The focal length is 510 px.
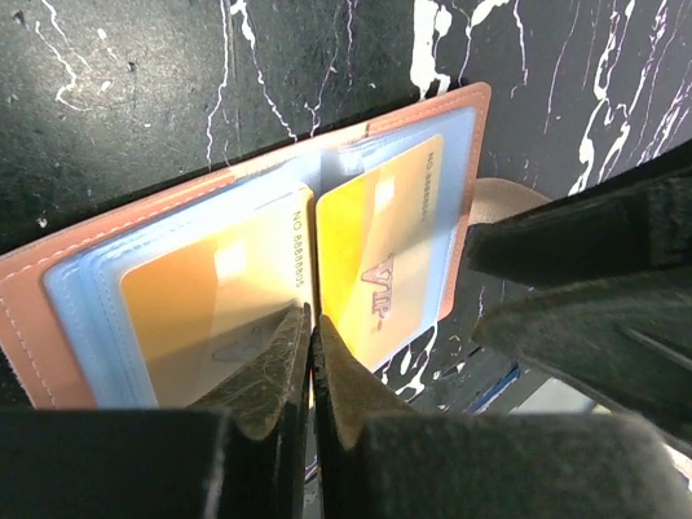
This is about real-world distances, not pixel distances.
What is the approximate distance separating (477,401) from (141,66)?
32.4 cm

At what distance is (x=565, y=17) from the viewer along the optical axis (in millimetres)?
197

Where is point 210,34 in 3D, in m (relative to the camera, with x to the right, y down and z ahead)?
(-0.028, -0.046, 0.102)

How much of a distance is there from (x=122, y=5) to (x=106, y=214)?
0.132ft

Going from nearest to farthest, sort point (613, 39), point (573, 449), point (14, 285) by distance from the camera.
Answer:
1. point (573, 449)
2. point (14, 285)
3. point (613, 39)

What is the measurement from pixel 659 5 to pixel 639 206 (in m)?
0.157

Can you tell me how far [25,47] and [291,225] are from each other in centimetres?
6.9

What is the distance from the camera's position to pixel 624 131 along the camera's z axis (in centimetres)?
30.2

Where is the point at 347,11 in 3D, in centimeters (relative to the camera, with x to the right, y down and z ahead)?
(0.0, -6.1, 12.4)

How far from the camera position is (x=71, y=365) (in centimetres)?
10.6

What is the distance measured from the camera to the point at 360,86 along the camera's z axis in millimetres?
139

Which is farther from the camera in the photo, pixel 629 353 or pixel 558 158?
pixel 558 158

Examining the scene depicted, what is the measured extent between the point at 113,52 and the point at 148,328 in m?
0.058

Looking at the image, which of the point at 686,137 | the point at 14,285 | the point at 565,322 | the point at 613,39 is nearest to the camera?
the point at 14,285

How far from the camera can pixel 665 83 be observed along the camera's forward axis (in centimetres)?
31.3

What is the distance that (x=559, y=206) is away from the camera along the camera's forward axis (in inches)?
6.50

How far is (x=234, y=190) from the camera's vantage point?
0.118 m

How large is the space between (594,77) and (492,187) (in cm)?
8.4

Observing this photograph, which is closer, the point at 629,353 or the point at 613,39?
the point at 629,353

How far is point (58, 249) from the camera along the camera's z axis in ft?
0.314

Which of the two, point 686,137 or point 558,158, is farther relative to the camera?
point 686,137

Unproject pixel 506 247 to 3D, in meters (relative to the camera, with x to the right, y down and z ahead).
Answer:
(0.053, -0.004, 0.171)

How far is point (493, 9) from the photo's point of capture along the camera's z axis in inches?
6.46
